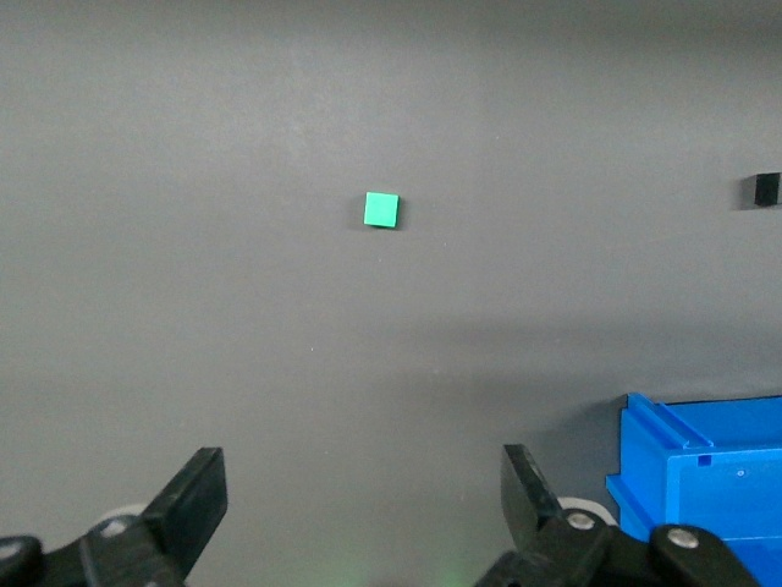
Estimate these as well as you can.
Planning a pinch grasp: is the green cube narrower than the 2 centimetres finger gap? (Y/N)
N
From the green cube at 381,208, how far is the blue bin at 701,464?
41.8 centimetres
